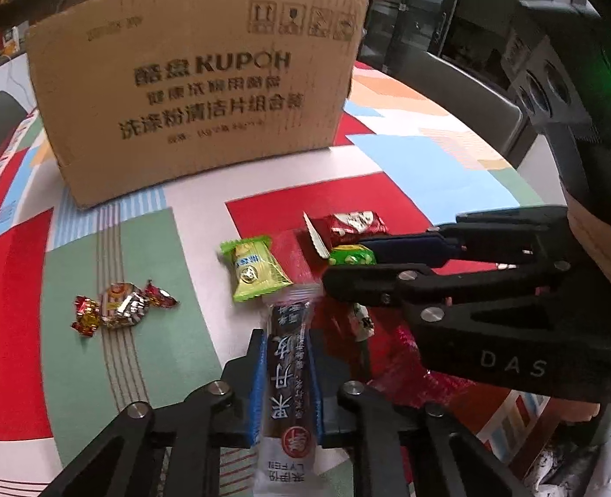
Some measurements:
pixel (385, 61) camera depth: 147.2 centimeters.
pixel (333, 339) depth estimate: 13.0 centimeters.
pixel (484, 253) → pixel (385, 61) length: 193.3 centimeters.
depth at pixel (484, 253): 12.1 centimeters.
